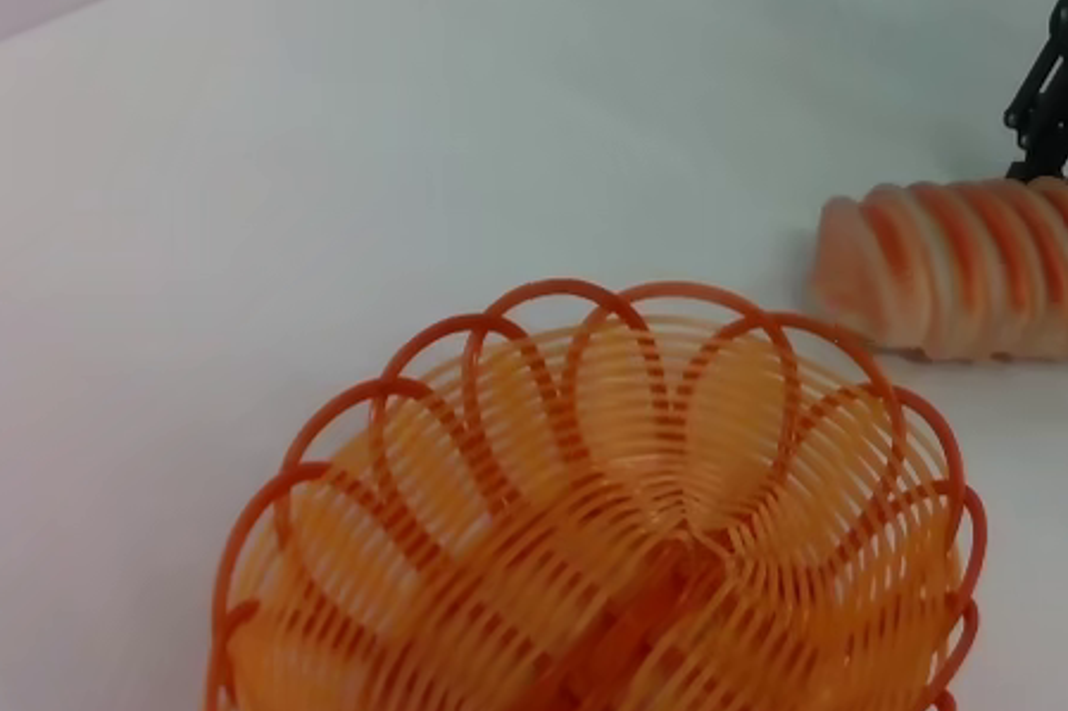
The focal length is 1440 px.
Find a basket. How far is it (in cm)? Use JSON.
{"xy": [679, 510], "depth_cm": 32.4}
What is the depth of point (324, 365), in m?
0.362
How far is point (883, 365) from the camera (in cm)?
40.6
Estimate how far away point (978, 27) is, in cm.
60.5
